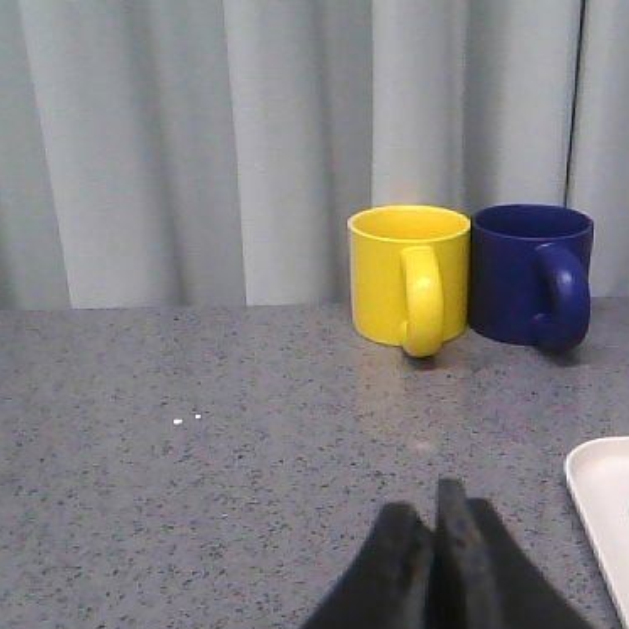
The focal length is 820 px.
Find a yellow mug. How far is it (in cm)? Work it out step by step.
Position in the image: (408, 248)
Endpoints: (351, 281), (467, 281)
Span in pixels = 467 − 351 = 116 px
True span ≈ 8.5 cm
Distance from the camera = focal length × true span / span in pixels = 820 × 8.5 / 116 = 60.1 cm
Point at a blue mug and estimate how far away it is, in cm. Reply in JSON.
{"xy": [528, 294], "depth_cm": 58.3}
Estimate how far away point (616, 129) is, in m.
0.62
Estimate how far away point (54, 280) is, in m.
0.68
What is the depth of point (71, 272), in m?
0.65
